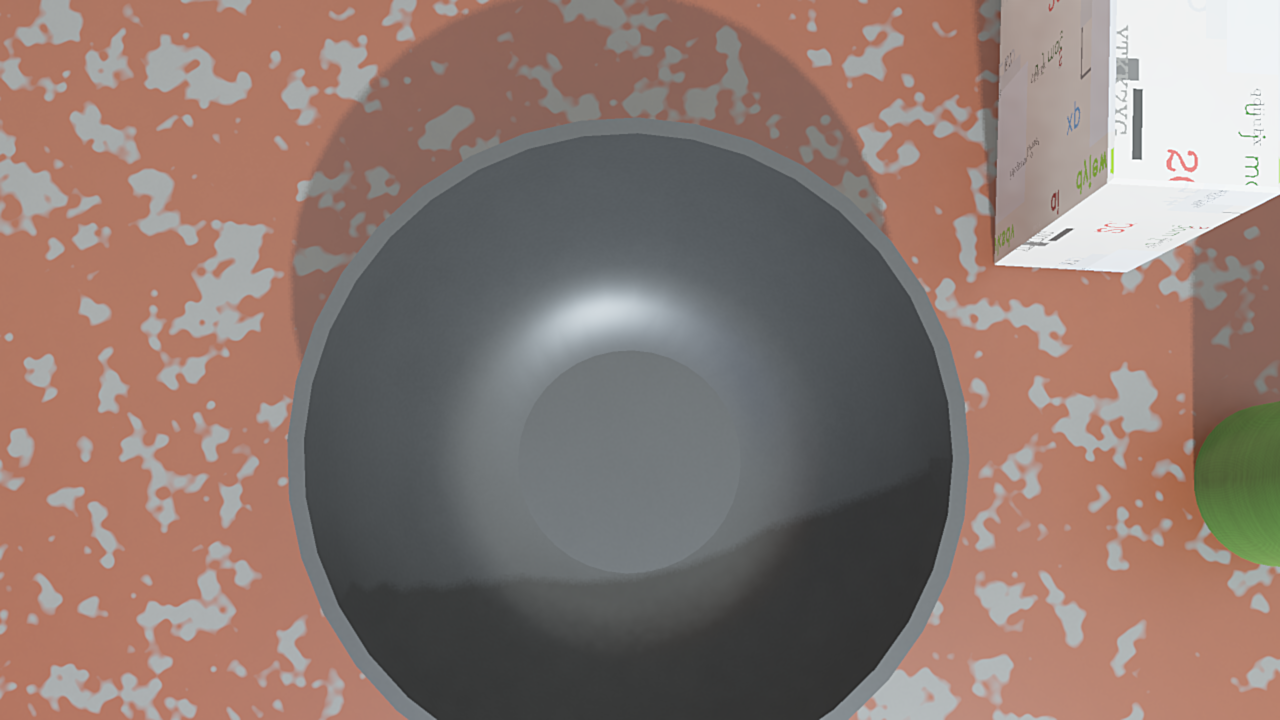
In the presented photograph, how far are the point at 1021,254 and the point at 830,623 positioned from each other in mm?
88

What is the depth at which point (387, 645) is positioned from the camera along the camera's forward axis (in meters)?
0.252

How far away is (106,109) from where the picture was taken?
306 millimetres

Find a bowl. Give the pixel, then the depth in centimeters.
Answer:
(628, 438), 29.4 centimeters

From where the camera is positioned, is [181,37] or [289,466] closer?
[289,466]

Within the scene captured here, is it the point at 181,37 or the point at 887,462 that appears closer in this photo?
the point at 887,462

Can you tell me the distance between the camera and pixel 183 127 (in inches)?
12.02

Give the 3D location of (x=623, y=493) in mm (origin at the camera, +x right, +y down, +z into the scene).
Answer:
(-4, 28, 292)

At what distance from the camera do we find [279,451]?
29.7 cm

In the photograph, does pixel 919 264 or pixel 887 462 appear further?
pixel 919 264

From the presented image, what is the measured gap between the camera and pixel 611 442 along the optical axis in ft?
0.963

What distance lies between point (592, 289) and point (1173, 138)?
120 millimetres

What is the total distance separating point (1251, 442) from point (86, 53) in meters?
0.263

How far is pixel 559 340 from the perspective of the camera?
11.61 inches

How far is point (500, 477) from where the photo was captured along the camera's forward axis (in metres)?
0.292

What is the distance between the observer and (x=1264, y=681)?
0.292 metres

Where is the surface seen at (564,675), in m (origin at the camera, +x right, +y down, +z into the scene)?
(-0.015, 0.063, 0.274)

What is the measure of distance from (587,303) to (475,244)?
3.1cm
